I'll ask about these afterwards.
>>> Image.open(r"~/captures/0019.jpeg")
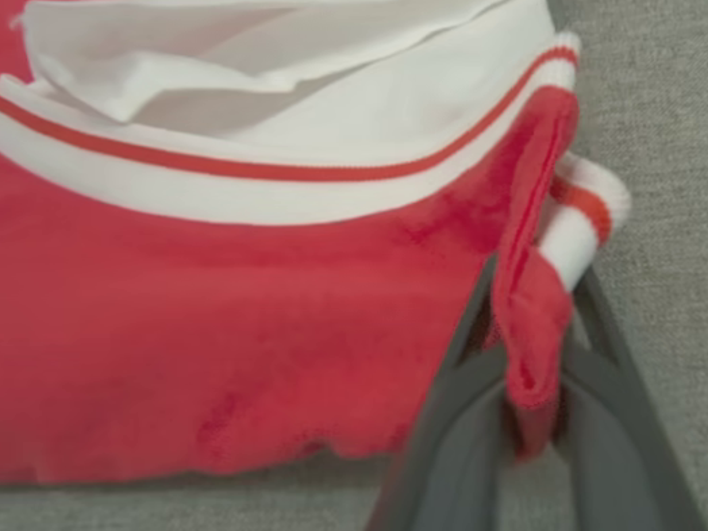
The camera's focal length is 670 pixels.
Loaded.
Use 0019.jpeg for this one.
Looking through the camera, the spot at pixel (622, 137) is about 14.6 cm away.
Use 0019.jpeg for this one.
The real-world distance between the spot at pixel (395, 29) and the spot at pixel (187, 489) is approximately 11.4 cm.
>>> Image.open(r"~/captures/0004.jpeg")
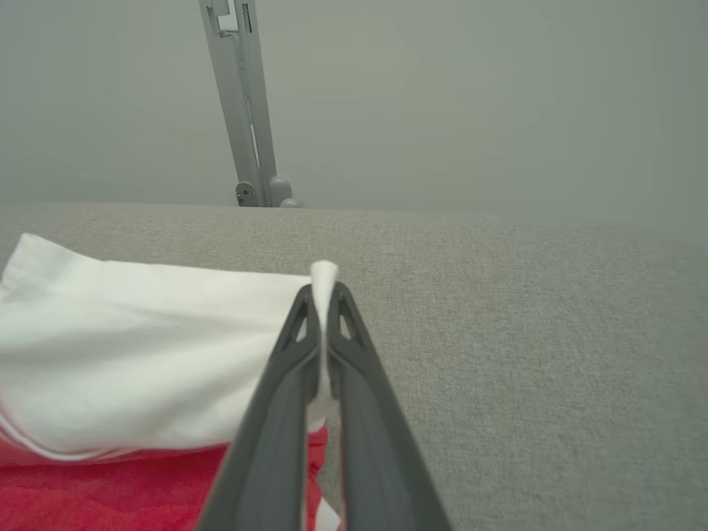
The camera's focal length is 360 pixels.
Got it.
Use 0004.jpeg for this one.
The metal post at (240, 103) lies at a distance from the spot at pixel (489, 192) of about 40.8 cm.
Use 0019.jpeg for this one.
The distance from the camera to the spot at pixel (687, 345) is 11.9 cm.
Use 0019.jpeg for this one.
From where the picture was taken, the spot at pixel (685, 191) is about 13.4 cm away.
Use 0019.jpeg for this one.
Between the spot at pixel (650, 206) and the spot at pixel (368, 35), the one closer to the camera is the spot at pixel (650, 206).
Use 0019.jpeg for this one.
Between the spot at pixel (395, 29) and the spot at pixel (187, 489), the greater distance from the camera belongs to the spot at pixel (395, 29).
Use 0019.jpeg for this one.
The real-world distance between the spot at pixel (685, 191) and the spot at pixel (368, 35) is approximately 8.7 cm.
